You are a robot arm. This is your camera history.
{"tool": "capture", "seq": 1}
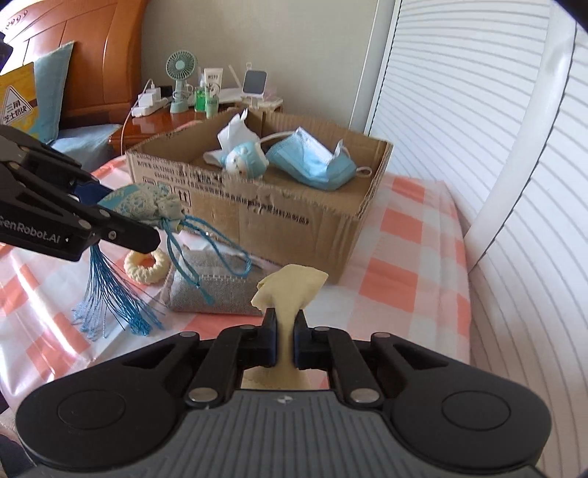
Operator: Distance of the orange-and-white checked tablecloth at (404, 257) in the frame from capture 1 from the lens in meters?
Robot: 0.290
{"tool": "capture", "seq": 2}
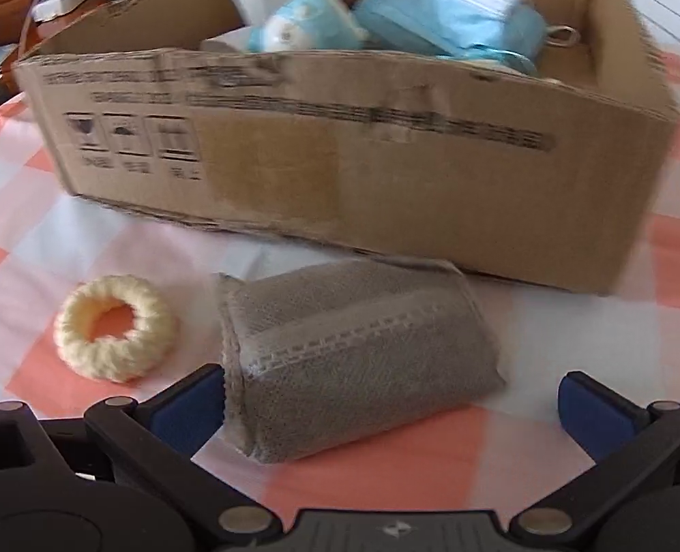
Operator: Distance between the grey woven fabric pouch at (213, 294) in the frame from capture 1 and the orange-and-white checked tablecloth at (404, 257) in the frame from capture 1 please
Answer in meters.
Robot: 0.209
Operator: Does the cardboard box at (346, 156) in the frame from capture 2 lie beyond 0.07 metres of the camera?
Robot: yes
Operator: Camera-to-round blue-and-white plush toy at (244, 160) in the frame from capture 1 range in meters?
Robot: 0.301
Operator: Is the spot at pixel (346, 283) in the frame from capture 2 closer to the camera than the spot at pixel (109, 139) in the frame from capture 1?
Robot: yes
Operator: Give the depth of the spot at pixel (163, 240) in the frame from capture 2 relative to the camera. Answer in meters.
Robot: 0.209
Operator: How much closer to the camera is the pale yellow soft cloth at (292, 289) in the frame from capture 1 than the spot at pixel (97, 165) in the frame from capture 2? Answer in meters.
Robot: 0.065
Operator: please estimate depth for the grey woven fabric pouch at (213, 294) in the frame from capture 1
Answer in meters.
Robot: 0.217
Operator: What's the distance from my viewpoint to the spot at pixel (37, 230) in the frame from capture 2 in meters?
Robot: 0.221
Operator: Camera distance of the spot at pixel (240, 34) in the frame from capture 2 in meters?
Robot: 0.272
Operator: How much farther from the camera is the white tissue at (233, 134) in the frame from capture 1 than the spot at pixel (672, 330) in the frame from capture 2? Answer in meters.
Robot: 0.172
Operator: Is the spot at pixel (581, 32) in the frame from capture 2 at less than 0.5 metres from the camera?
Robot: yes
